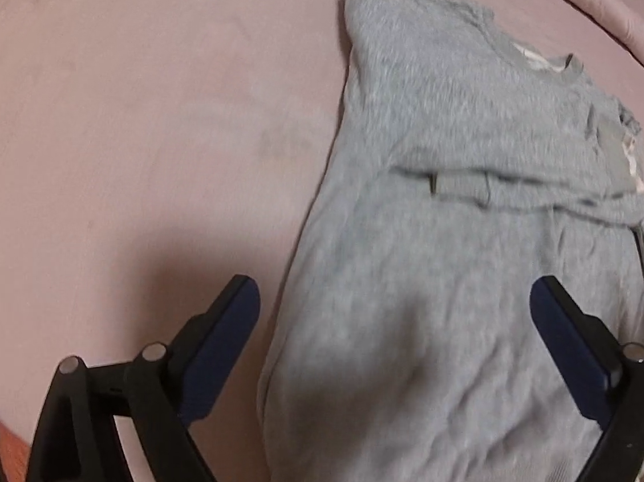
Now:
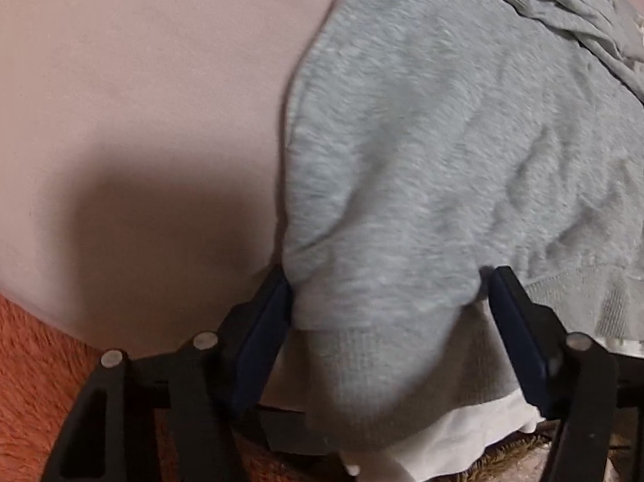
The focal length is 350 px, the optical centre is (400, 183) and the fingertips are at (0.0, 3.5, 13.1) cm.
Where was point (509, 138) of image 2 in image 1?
[455, 371]
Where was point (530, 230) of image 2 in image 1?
[475, 437]
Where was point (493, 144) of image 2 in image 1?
[436, 386]
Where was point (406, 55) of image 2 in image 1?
[352, 326]
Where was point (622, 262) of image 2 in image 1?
[566, 449]
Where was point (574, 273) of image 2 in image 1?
[508, 475]
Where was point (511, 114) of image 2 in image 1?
[460, 345]
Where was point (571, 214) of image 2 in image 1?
[521, 410]
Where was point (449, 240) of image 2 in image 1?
out of view
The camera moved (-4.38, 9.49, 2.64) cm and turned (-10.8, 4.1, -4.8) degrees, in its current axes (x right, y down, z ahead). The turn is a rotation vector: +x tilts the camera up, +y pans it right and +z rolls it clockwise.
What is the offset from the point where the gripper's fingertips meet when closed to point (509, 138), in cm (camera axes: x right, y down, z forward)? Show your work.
In image 1: (455, 371)
Lens distortion: too large to triangulate
Depth ≈ 16.3 cm
Right of the camera ≈ 5.3 cm
Down from the camera ≈ -2.2 cm
From the fingertips = (right, down, depth) - fingertips = (5.3, -2.2, 16.3) - (0.0, 3.5, 13.1) = (5.3, -5.7, 3.2) cm
Between the fingers? no
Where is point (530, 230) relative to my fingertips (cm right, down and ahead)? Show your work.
In image 1: (475, 437)
Lens distortion: too large to triangulate
Depth ≈ 15.1 cm
Right of the camera ≈ 5.9 cm
Down from the camera ≈ 2.1 cm
From the fingertips = (right, down, depth) - fingertips = (5.9, 2.1, 15.1) - (0.0, 3.5, 13.1) = (5.9, -1.4, 2.0) cm
Between the fingers? no
